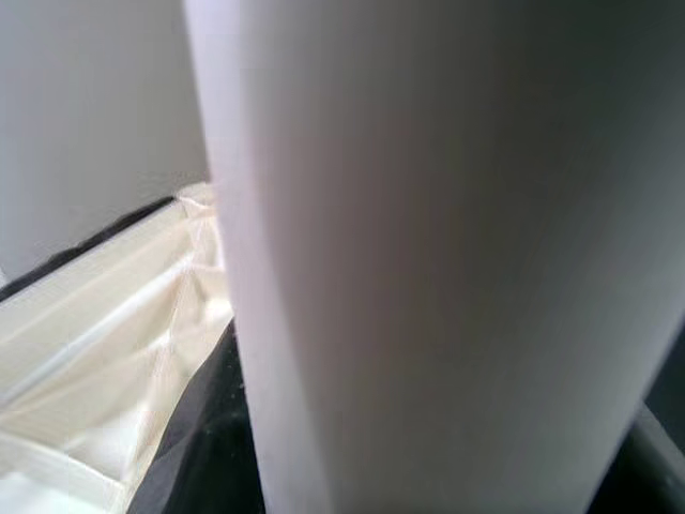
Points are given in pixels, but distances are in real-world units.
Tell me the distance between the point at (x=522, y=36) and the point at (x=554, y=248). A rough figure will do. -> 2 cm.
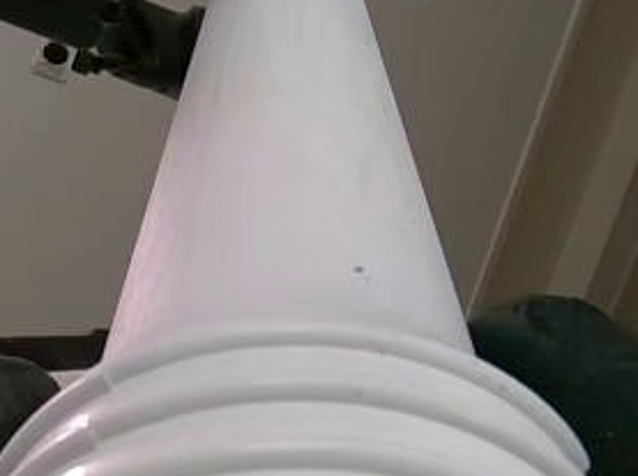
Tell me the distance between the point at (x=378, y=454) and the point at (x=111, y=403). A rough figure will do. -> 2 cm.
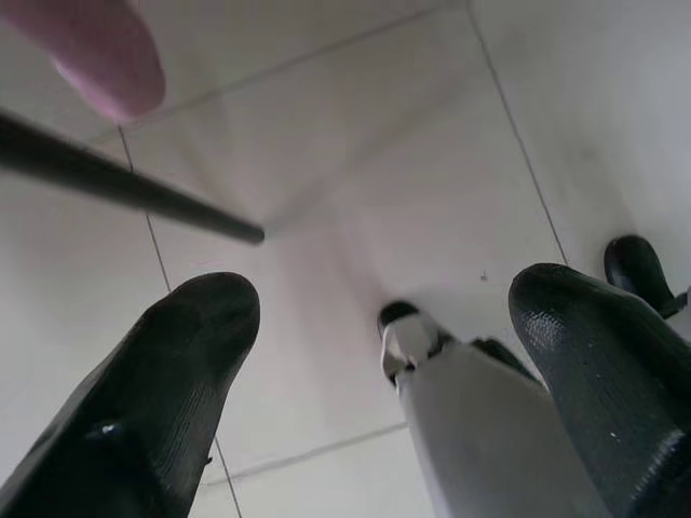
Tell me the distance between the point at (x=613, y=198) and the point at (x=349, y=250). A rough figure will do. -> 38 cm.
